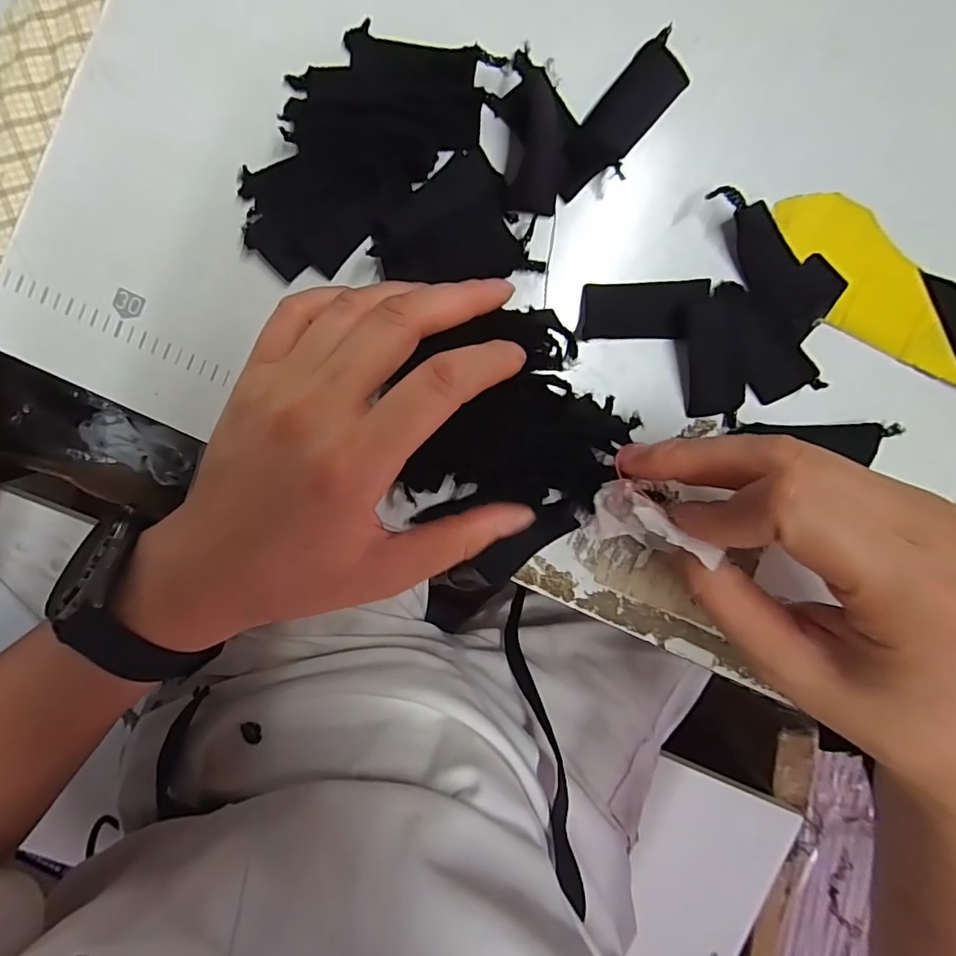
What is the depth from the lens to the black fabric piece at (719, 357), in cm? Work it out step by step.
Opposite edges: (722, 282), (722, 415)
Real size across the view ≈ 5.3 cm
Apparent size = 415 − 282 = 133 px
Focal length ≈ 530 px
Distance = focal length × real size ÷ apparent size = 530 × 5.3 ÷ 133 = 21.1 cm
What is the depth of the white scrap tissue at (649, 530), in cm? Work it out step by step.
Opposite edges: (592, 516), (725, 553)
Real size across the view ≈ 4.6 cm
Apparent size = √((725 − 592)² + (553 − 516)²) = 138 px
Distance = focal length × real size ÷ apparent size = 530 × 4.6 ÷ 138 = 17.7 cm
